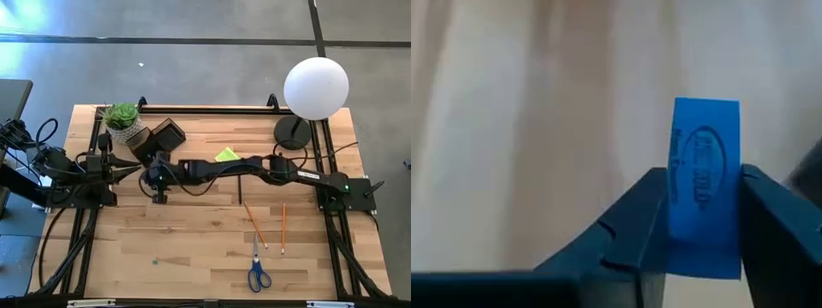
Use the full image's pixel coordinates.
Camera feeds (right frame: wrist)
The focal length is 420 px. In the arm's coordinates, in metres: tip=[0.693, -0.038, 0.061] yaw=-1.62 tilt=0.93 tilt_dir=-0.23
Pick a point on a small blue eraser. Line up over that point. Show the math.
Small blue eraser: pixel (707, 186)
Going straight down, the gripper lands at: (705, 185)
Error right in the picture: about -0.003 m
Error up in the picture: about -0.005 m
Picture right, in the arm's axes = (cos(yaw), sin(yaw)) = (cos(-1.62), sin(-1.62)) = (-0.049, -0.999)
Picture up, in the arm's axes = (-sin(yaw), cos(yaw)) = (0.999, -0.049)
Move = error right * picture right + error up * picture up = -0.003 * (-0.049, -0.999) + (-0.005) * (0.999, -0.049) = (-0.005, 0.003) m
New position = tip + move = (0.693, -0.038) + (-0.005, 0.003) = (0.688, -0.035) m
Length of the move = sqrt((-0.005)^2 + 0.003^2) = 0.006 m
Lined up to begin with (within 0.02 m)? 0.006 < 0.02, so yes
